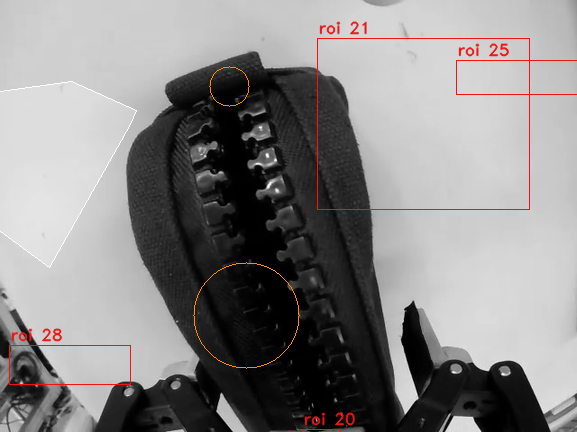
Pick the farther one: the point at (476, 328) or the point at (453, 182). point at (476, 328)
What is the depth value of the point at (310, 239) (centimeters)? 8.2
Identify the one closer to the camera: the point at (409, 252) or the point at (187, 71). point at (187, 71)
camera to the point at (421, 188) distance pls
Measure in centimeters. 17.4
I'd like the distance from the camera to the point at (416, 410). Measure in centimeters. 7.2
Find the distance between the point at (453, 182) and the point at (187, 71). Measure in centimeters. 15.9
